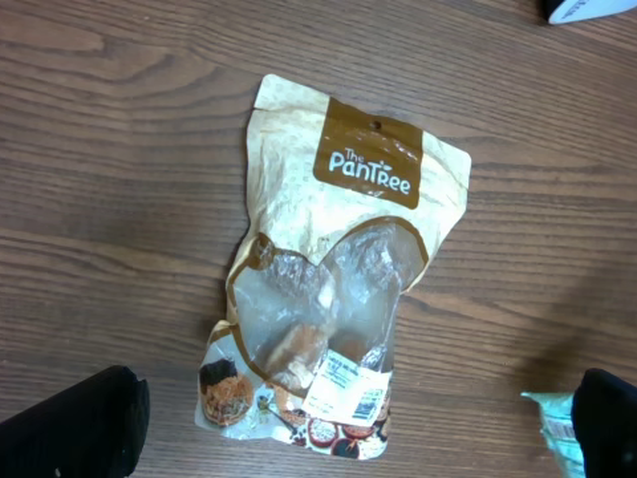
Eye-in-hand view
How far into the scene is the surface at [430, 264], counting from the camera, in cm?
30.7
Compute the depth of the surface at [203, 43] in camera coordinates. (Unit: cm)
27.6
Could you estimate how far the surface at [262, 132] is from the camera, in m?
0.262
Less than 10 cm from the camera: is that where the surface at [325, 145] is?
no
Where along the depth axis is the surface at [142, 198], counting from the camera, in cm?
27.4
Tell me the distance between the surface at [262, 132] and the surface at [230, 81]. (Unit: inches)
1.8
